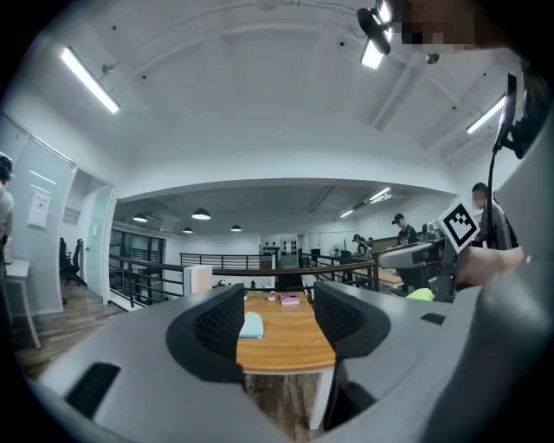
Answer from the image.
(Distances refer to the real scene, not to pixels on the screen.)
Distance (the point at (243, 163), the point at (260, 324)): 1.79 metres
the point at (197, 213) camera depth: 3.13 metres
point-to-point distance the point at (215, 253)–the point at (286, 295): 6.71 metres
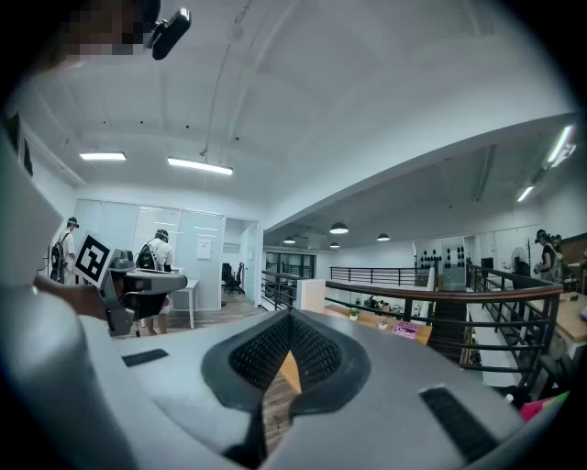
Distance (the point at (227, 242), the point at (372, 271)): 6.85 metres
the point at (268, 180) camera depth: 3.69 metres
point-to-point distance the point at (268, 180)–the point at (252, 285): 2.93 metres
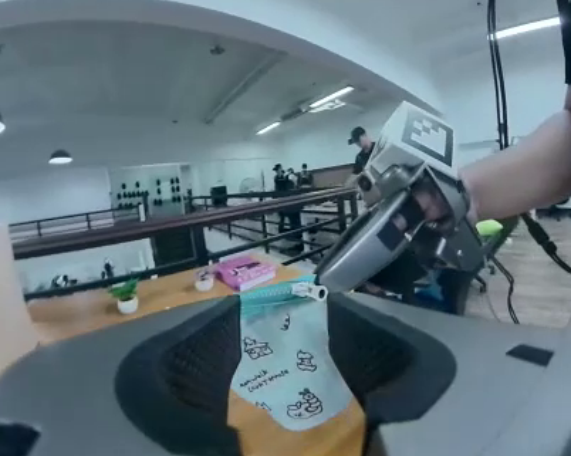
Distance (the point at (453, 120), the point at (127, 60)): 5.86 metres
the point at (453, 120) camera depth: 3.14 metres
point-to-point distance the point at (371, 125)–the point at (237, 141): 3.73 metres
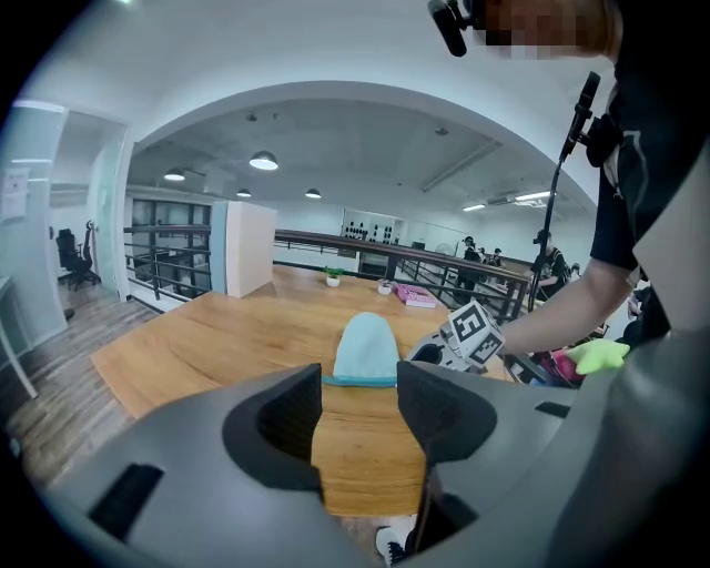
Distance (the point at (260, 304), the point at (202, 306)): 0.19 metres
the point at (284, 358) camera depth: 0.32 metres
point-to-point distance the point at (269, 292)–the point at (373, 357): 0.49 metres
